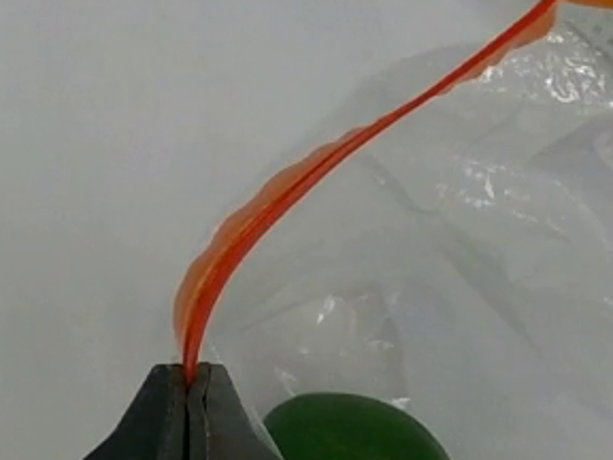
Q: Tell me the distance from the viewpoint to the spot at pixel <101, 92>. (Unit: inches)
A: 15.9 in.
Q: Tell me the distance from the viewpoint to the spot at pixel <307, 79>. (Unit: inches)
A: 17.4 in.
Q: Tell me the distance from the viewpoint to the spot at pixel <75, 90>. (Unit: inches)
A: 15.8 in.
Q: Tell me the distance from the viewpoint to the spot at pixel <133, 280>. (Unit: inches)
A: 14.6 in.
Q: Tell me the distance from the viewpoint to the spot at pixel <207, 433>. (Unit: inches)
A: 4.3 in.
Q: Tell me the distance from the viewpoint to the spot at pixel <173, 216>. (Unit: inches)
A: 15.3 in.
